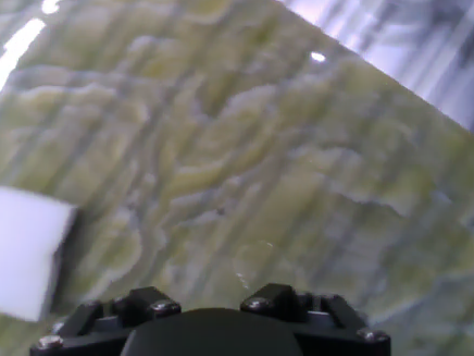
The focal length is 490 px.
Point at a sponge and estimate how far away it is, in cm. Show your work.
Location: (10, 284)
Opposite edges: (1, 312), (36, 193)
Span in the image = sqrt((36 - 1)^2 + (312 - 193)^2) = 124 px
Physical span: about 10.3 cm
Depth = focal length * physical span / span in the image = 490 * 10.3 / 124 = 40.7 cm
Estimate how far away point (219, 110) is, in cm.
44.6
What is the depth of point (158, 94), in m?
0.450
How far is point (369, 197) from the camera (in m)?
0.433
